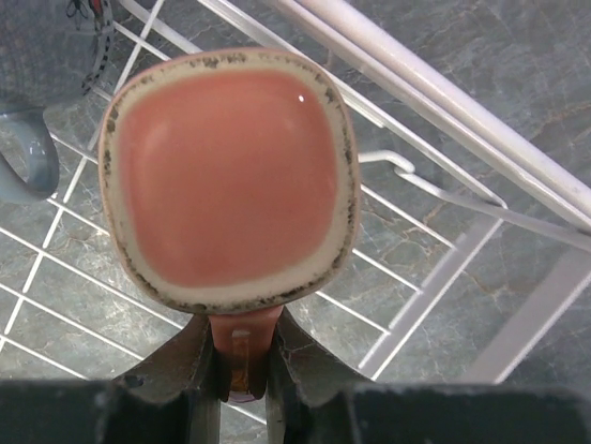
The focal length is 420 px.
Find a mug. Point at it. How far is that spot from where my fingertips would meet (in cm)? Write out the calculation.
Where the fingertips would meet: at (243, 306), depth ≈ 14.9 cm
Mug: at (228, 163), depth ≈ 6.6 cm
Forward = object depth − fingertip depth = 6.6 − 14.9 = -8.3 cm
Right of the fingertips ≈ -0.1 cm
Down from the fingertips ≈ -3.2 cm
Distance = √(forward² + right² + down²) = √((-8.3)² + (-0.1)² + (-3.2)²) = 8.9 cm
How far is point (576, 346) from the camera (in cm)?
27.0
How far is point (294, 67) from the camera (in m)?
0.066
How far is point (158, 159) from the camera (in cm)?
6.6
